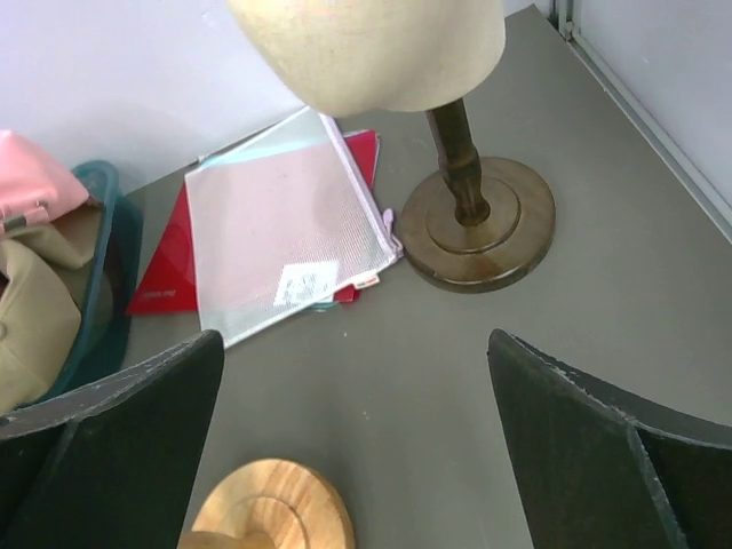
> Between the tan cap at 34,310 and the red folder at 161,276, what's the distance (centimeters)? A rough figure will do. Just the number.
19
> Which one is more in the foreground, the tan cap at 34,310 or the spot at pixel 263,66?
tan cap at 34,310
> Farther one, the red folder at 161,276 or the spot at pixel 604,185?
red folder at 161,276
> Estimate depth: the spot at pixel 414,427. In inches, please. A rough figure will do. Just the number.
15
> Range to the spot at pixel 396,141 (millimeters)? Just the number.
563
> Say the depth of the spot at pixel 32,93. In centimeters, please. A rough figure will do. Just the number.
57
